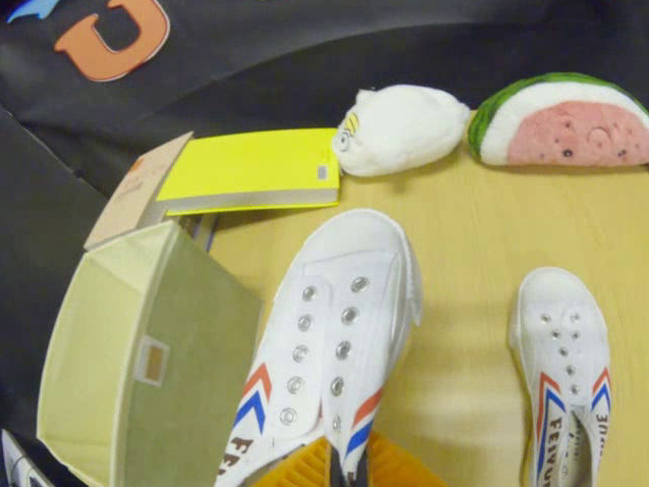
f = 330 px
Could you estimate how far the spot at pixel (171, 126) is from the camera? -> 68.5 cm.
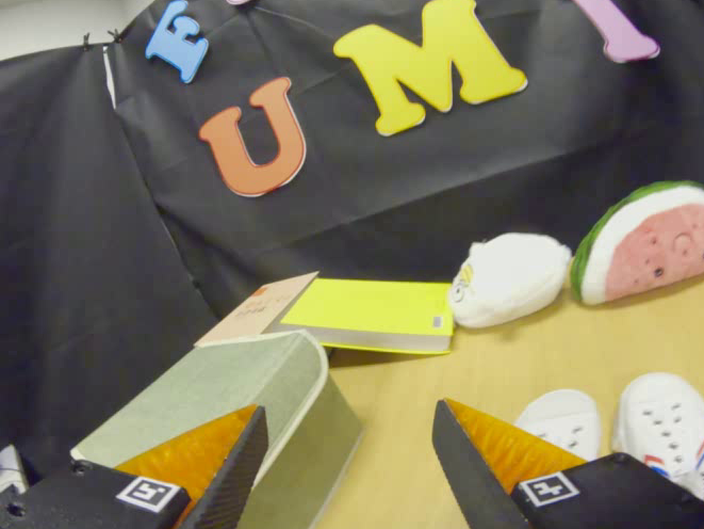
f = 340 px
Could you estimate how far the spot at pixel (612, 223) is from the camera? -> 34.3 cm.
